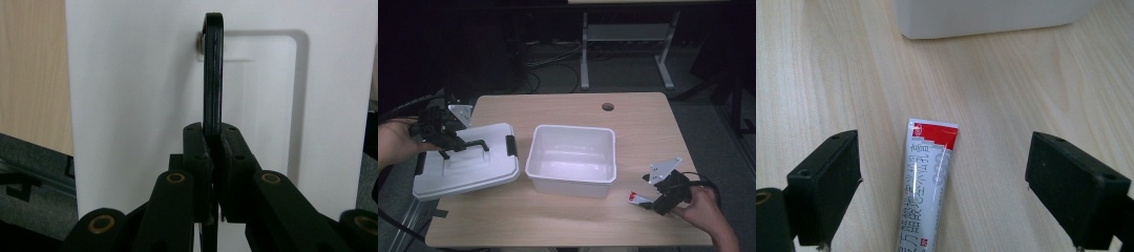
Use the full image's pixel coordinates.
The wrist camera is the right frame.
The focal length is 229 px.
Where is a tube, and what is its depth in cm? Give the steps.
Pixel: (926, 184)
Edge pixels: (903, 184), (944, 189)
Apparent span = sqrt((944 - 903)^2 + (189 - 184)^2) = 41 px
Physical span: about 2.4 cm
Depth = focal length * physical span / apparent span = 229 * 2.4 / 41 = 13.4 cm
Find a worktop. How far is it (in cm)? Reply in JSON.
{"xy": [1014, 94], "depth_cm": 17.5}
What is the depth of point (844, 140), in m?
0.088
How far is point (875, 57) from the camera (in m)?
0.172
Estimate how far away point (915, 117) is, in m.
0.162
